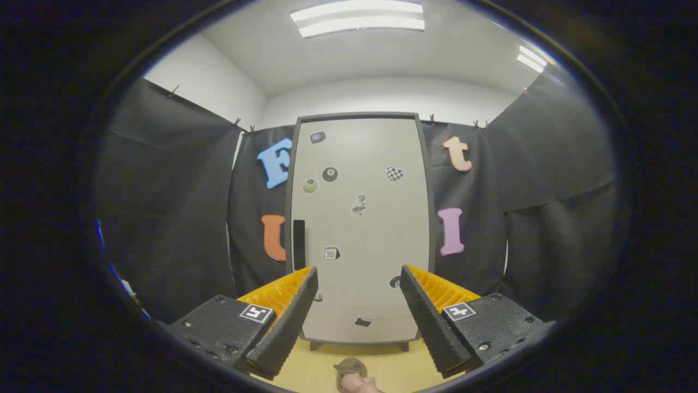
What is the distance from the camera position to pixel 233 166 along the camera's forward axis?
3.397ft

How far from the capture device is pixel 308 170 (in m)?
0.475

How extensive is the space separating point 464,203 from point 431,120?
0.724 metres

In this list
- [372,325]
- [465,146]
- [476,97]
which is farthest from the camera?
[476,97]

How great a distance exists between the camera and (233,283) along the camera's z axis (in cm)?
85.7

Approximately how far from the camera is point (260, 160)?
41.81 inches

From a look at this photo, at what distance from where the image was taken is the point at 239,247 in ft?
3.031

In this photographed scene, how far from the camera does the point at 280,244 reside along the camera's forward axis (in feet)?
2.997

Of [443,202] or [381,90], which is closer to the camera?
[443,202]

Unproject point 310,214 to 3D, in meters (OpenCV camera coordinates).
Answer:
(-0.114, 0.032, 0.452)

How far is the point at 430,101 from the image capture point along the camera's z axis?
5.106 feet

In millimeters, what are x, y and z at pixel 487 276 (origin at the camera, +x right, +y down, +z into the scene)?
(893, 563, 859)

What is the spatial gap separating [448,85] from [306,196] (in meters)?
2.449

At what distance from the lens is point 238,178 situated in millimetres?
1018

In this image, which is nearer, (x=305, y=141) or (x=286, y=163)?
(x=305, y=141)

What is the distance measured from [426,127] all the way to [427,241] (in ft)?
3.462

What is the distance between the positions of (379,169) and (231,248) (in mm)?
1070
